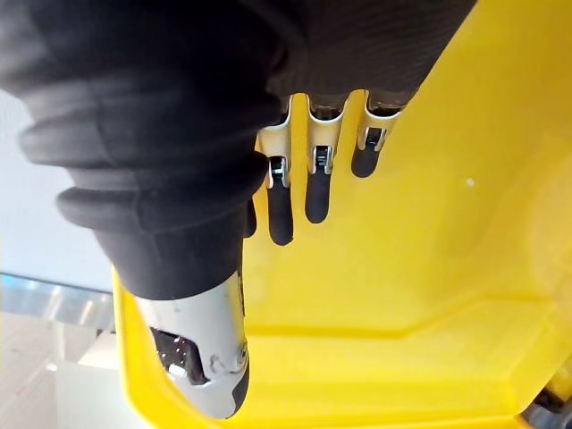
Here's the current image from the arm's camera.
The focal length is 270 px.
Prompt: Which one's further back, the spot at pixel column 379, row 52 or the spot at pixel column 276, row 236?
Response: The spot at pixel column 276, row 236

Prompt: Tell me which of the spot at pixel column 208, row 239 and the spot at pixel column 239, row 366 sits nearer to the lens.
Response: The spot at pixel column 208, row 239

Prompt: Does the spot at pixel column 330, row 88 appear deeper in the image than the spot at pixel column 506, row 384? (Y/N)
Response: N

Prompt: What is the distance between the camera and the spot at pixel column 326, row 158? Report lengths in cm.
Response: Around 13.5 cm

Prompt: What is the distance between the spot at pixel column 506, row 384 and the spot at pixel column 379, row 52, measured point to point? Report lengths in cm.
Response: Around 29.5 cm

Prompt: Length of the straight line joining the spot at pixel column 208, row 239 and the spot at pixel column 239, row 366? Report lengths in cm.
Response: Around 5.0 cm

